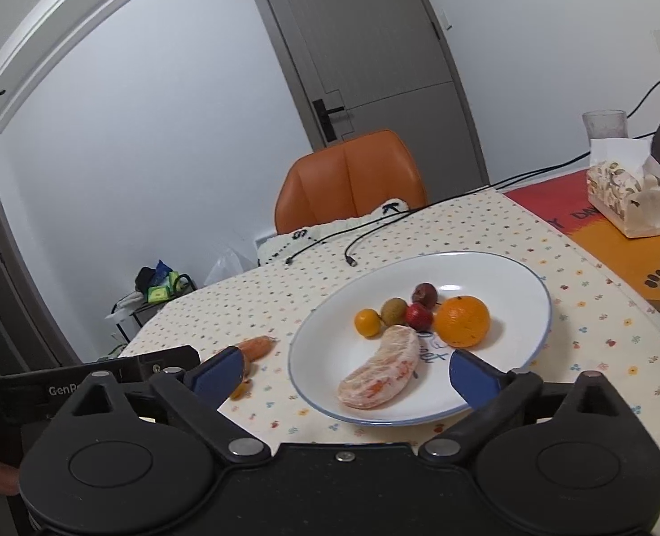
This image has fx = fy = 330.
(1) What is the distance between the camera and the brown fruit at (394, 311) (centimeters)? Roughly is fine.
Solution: 29 centimeters
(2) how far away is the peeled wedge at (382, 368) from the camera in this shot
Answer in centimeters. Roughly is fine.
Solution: 22 centimeters
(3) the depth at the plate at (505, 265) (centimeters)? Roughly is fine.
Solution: 26 centimeters
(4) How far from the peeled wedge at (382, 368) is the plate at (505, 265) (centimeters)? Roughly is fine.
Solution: 14 centimeters
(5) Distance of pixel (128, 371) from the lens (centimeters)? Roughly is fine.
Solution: 15 centimeters
